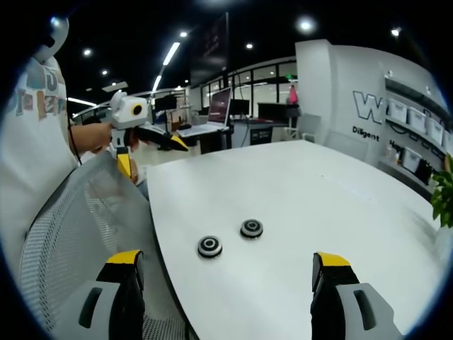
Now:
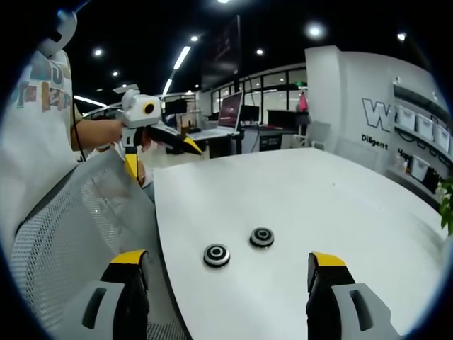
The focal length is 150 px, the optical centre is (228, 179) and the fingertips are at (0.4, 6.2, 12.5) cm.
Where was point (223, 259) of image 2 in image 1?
[216, 249]
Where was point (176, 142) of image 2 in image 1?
[164, 141]
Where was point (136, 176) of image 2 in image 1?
[130, 175]
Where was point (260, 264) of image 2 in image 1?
[251, 254]
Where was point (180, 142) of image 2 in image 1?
[168, 141]
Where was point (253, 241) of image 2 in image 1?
[243, 232]
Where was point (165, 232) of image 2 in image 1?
[161, 228]
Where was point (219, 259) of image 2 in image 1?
[212, 250]
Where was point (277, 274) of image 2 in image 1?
[268, 263]
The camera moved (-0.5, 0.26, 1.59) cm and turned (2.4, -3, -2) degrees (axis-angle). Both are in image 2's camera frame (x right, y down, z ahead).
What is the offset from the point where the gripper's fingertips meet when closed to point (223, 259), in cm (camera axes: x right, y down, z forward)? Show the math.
In image 1: (216, 249)
Lens distortion: small
Without the rotation = (216, 249) rotated by (-2.4, 3, 2) degrees = (221, 256)
Shift in y = 256 - 259 = -3 px, too small to triangulate
Estimated depth ≈ 20.5 cm
Right of the camera ≈ -0.7 cm
Down from the camera ≈ 12.1 cm
Offset = (right, down, depth) - fingertips = (-0.7, 12.1, 20.5) - (0.4, 6.2, 12.5) = (-1.1, 5.9, 8.0) cm
Between the fingers? no
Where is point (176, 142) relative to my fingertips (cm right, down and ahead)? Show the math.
In image 1: (164, 141)
Lens distortion: small
Without the rotation = (164, 141) rotated by (-2.4, 3, 2) degrees = (175, 146)
Shift in y = 146 - 142 = 4 px, too small to triangulate
Estimated depth ≈ 28.3 cm
Right of the camera ≈ -10.4 cm
Down from the camera ≈ -7.4 cm
Offset = (right, down, depth) - fingertips = (-10.4, -7.4, 28.3) - (0.4, 6.2, 12.5) = (-10.8, -13.6, 15.8) cm
Between the fingers? no
